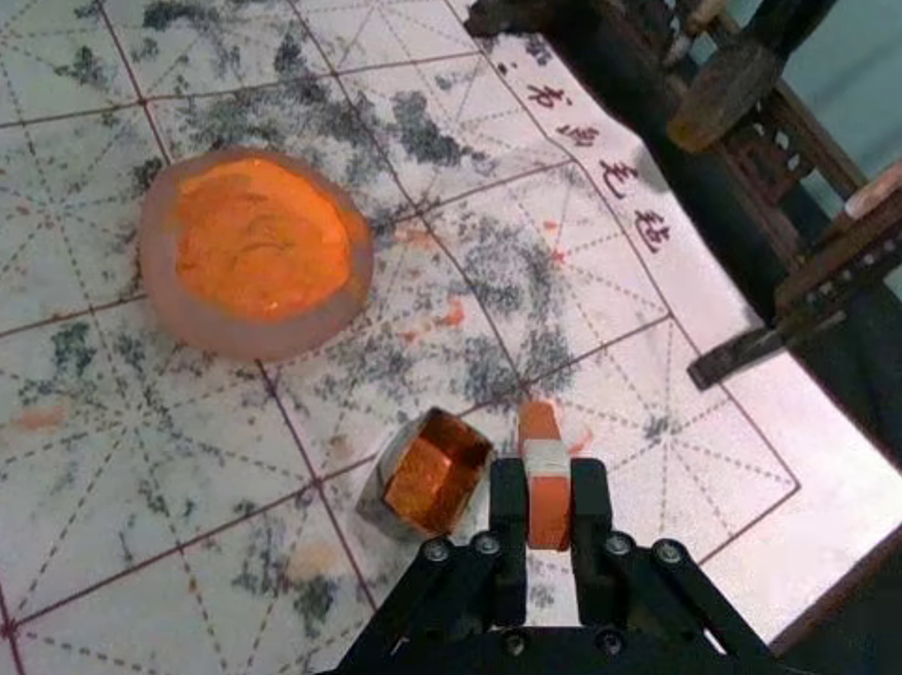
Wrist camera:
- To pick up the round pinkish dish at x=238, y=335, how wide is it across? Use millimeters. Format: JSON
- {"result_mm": 92}
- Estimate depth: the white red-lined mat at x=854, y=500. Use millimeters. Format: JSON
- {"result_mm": 344}
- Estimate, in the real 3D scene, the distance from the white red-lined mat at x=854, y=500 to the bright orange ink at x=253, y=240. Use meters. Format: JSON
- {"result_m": 0.298}
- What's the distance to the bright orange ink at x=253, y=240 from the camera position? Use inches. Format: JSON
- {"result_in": 12.1}
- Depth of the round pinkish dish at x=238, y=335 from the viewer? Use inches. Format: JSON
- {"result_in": 11.2}
